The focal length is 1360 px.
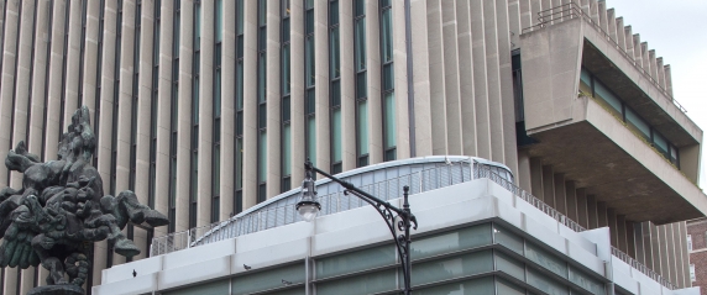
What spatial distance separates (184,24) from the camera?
194 feet

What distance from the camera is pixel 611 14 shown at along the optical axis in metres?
67.6

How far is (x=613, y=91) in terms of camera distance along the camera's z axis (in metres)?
60.8

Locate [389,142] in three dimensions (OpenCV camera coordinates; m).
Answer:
(1.35, -0.18, 50.36)

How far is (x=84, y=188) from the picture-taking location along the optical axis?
45.2m

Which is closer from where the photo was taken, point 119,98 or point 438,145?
point 438,145

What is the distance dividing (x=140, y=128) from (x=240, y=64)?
18.6 ft

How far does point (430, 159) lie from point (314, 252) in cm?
622

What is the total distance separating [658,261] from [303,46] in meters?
23.0

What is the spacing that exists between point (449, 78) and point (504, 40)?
15.3 feet

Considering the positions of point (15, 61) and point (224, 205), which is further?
point (15, 61)

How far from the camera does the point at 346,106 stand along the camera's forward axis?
51532 millimetres

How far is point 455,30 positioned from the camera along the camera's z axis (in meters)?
52.8

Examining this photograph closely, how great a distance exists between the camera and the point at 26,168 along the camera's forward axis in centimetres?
4748

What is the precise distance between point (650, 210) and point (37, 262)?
101 feet

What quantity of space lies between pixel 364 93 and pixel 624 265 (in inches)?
505

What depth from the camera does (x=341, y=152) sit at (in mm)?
51185

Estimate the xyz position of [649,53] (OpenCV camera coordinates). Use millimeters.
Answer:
(15493, -4917, 71244)

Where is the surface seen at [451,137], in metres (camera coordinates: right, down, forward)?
(3.68, -0.37, 50.93)

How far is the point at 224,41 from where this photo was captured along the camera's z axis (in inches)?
2246
